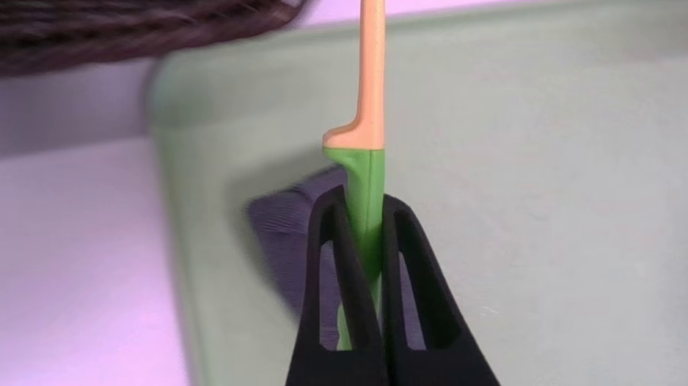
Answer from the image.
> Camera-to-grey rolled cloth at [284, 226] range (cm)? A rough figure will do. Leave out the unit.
22
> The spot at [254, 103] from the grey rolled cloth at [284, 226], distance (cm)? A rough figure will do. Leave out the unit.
9
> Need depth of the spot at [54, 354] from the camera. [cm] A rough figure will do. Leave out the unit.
25
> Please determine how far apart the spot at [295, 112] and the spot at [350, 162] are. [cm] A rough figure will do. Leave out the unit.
16
